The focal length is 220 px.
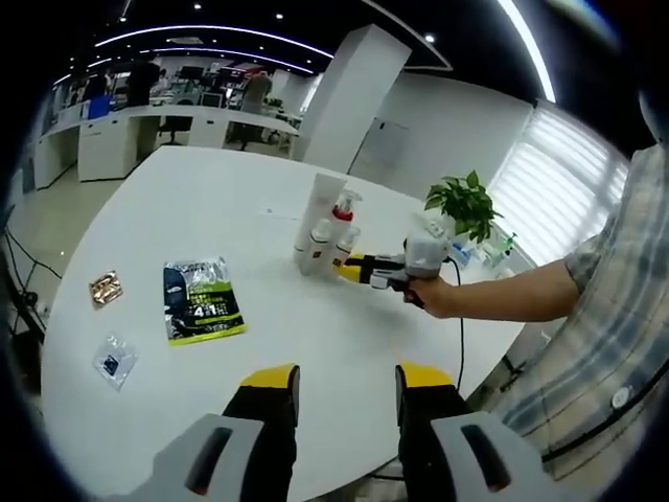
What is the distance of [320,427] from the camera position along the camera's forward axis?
21.7cm

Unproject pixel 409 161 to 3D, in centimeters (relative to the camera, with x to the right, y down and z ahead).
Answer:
(91.0, -144.2, 275.9)

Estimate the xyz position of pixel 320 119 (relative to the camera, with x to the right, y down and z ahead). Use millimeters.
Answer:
(-290, -1760, 2255)

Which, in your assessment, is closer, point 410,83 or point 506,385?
point 506,385

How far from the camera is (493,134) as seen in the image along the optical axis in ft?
5.800

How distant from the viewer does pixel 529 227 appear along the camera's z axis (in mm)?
1599

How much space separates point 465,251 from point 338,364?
0.775 metres

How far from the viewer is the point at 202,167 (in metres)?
0.582

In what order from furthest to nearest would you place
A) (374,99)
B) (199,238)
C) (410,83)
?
(410,83) > (374,99) > (199,238)

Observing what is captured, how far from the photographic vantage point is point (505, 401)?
2.570 feet

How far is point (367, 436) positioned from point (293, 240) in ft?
1.353

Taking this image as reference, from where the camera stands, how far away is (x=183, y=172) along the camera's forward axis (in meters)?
0.514

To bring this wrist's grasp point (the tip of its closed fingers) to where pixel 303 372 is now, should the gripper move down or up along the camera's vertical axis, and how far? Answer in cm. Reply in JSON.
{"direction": "down", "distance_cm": 9.5}

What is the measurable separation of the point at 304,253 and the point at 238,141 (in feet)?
11.969

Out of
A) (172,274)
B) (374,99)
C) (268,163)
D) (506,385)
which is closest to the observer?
(172,274)

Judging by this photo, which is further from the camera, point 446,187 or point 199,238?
point 446,187

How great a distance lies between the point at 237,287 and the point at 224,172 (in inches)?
19.96

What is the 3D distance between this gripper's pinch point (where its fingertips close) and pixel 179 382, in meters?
0.217

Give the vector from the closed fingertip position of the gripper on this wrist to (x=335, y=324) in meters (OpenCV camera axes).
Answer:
(-0.013, 0.049, 0.233)

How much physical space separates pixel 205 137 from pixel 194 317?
229.3 centimetres

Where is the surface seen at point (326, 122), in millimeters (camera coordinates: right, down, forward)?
(-217, -1744, 2309)

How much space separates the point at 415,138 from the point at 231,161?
278.0 centimetres

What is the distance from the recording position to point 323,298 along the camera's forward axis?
392 mm

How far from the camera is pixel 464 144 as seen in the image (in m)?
2.094

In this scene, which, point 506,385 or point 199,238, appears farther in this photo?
point 506,385

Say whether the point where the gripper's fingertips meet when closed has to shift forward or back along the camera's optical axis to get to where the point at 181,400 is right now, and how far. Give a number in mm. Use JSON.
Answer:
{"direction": "forward", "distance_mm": 38}

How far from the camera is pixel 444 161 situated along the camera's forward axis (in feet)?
7.671
